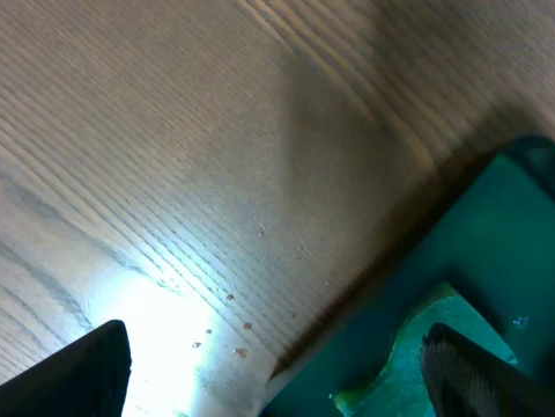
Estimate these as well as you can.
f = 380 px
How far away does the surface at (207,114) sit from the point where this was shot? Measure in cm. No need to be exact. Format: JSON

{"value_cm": 26}

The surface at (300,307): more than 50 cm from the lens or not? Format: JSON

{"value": false}

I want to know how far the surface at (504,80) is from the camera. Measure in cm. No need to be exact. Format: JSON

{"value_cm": 27}

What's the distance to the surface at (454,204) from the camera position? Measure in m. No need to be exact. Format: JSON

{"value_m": 0.27}

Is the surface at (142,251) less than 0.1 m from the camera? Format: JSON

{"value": false}

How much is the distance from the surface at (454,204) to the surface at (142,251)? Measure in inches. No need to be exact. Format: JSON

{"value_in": 9}

